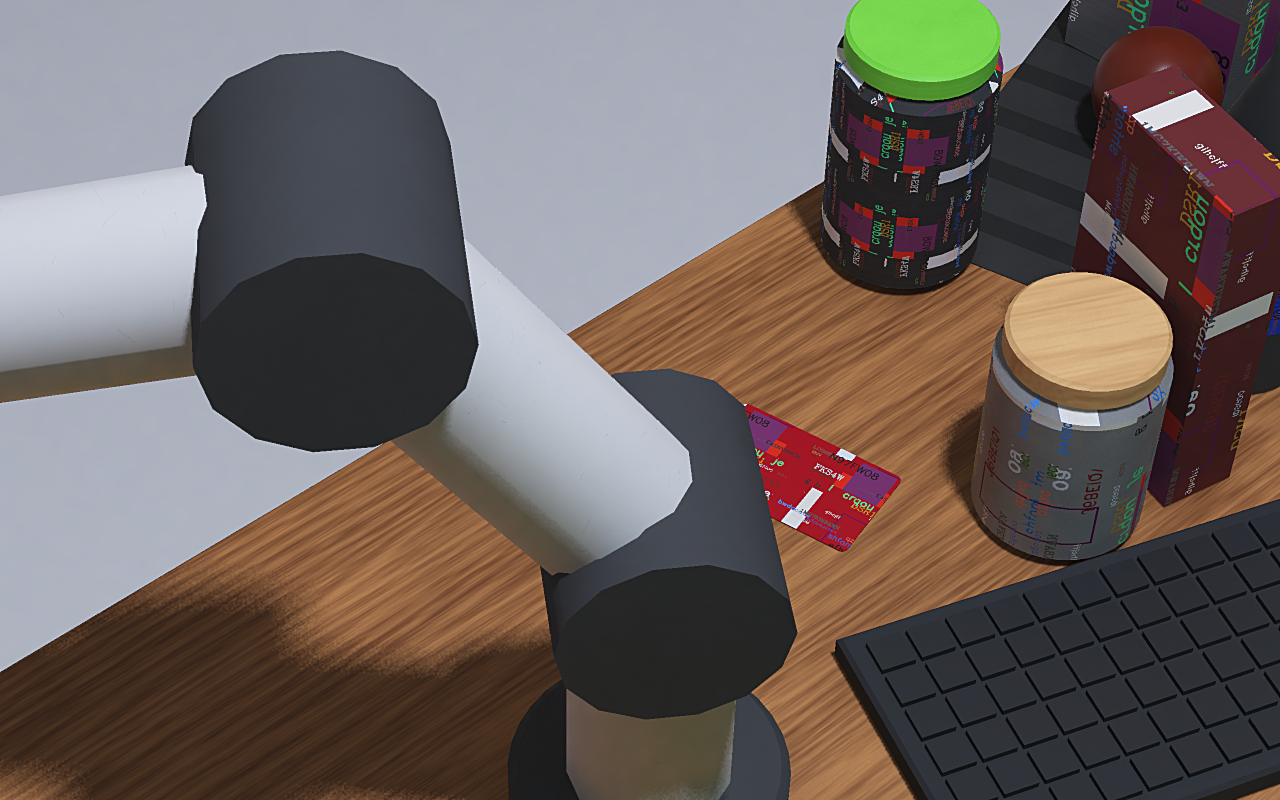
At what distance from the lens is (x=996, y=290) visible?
4.397 ft

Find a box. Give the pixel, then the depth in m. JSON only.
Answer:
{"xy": [1190, 255], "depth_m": 1.150}

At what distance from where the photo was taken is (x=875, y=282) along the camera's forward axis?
1330 mm

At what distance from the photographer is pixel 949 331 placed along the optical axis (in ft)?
4.331

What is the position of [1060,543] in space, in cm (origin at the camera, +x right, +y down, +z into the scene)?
(18.7, 6.4, 120.6)

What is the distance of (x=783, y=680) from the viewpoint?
117.3 centimetres

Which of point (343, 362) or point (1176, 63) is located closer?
point (343, 362)

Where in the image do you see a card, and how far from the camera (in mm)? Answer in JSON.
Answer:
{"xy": [817, 482], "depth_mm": 1250}

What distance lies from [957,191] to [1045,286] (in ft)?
0.412

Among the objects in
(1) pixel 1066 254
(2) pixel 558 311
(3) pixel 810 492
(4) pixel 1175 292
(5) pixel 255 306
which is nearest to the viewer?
(5) pixel 255 306

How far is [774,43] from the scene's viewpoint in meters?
2.724

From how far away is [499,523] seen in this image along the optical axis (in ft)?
3.089

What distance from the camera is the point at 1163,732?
113.6 cm

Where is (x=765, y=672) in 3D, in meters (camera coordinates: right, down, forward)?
(0.046, 0.099, 0.987)

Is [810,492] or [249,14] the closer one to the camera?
[810,492]

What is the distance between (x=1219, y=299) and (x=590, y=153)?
59.01 inches

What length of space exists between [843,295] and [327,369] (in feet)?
1.749

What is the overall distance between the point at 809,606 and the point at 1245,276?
237 millimetres

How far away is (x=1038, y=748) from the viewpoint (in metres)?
1.129
